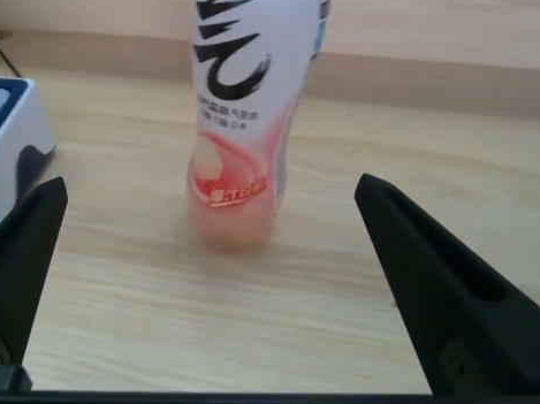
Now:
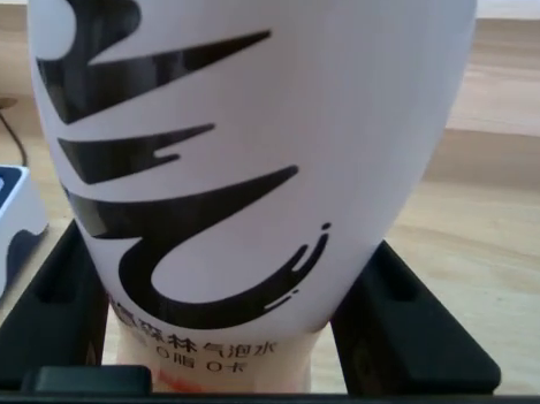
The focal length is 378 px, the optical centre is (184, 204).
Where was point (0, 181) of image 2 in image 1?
[5, 92]
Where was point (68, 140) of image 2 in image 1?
moved
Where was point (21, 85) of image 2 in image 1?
[16, 17]
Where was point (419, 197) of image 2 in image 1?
[435, 124]
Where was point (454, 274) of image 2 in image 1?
[471, 194]
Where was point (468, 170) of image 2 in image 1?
[484, 100]
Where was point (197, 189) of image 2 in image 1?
out of view
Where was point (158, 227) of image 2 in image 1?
moved
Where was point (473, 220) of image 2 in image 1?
[490, 145]
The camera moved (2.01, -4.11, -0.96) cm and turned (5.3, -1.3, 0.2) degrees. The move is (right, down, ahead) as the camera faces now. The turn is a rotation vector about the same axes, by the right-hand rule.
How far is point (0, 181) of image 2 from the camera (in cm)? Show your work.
Same point in image 1: (5, 92)
Lens distortion: small
Without the rotation = (5, 92) rotated by (-5.3, 1.3, -0.2) degrees = (19, 131)
Disparity in y = 131 - 181 = -50 px
Pixels from centre = 131 - 204 = -73 px
Depth = (focal length * move down - pixels from centre * move ahead) / disparity = (378 * (-4.11) - (-73) * (-0.96)) / (-50) = (-1553.58 - 70.08) / (-50) = -1623.66 / (-50) = 32.5 cm
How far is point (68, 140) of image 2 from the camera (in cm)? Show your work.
Same point in image 1: it moved, so can't triangulate
Depth: about 6.3 cm
